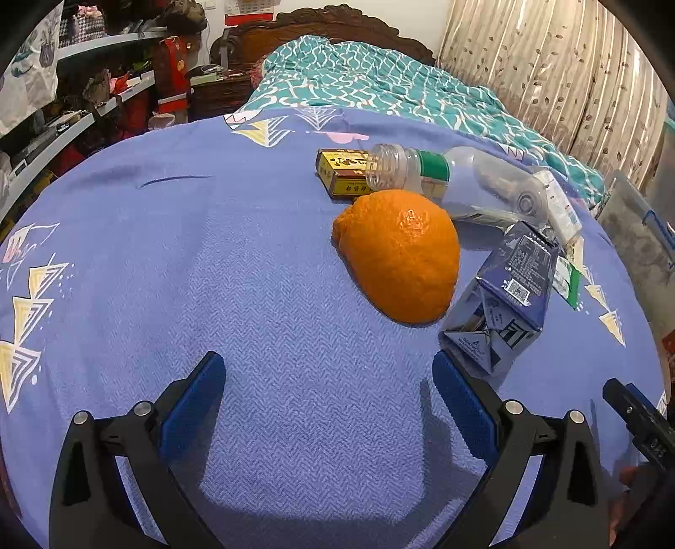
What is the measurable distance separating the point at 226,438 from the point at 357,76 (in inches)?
55.03

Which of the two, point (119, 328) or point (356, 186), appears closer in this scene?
point (119, 328)

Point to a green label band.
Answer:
[434, 165]

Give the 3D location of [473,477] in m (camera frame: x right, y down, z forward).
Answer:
(0.073, 0.099, 0.090)

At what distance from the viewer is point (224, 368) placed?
11.1 centimetres

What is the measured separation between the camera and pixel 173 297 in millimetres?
134

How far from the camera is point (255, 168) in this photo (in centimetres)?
23.7

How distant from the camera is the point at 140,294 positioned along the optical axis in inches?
5.16

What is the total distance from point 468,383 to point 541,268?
9.2cm

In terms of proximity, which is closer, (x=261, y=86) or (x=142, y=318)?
(x=142, y=318)

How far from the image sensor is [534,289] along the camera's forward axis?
10.2 centimetres

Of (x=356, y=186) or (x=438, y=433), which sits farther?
(x=356, y=186)

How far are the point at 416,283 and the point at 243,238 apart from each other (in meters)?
0.117

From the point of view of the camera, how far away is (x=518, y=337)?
0.328 feet

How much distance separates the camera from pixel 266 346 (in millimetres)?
126

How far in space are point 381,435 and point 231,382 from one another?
75 millimetres

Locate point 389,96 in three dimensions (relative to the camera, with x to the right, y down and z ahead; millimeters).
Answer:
(209, -669, 730)

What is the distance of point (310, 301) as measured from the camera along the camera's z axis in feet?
0.481
